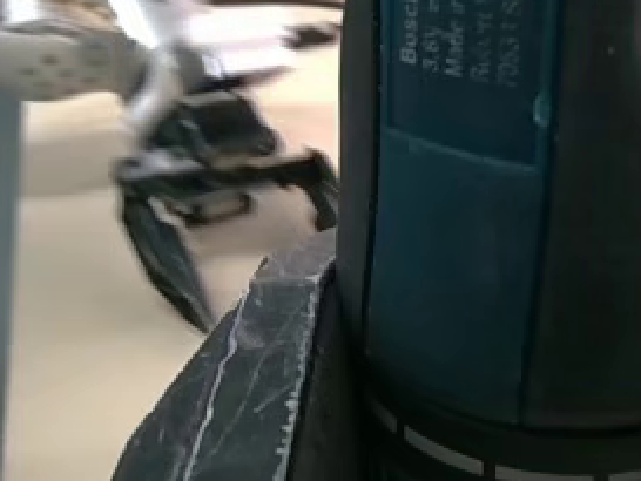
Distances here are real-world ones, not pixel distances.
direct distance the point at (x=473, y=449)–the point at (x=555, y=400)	0.8 centimeters.
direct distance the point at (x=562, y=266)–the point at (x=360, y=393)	2.4 centimeters.
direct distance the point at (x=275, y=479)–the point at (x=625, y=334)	2.5 centimeters.
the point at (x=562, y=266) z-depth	6.2 centimeters.
